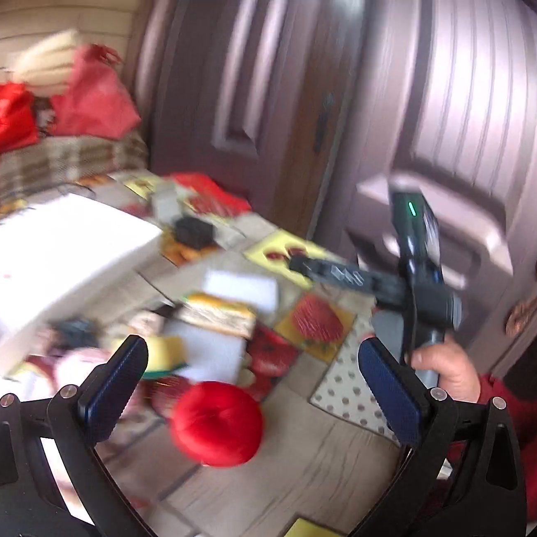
Considering only the image's vertical axis, to reach the yellow-topped sponge at <217, 314>, which way does the red round cushion at <217, 424> need to move?
Up
In this wrist photo, which way must the yellow-green sponge at <167, 355> be shifted sideways to sit at the horizontal centre?
Right
Benchmarked against the red round cushion at <217, 424>, is the yellow-topped sponge at <217, 314> farther or closer from the viewer's standpoint?
Farther
Does the yellow-topped sponge at <217, 314> measure over 2 cm across?
Yep
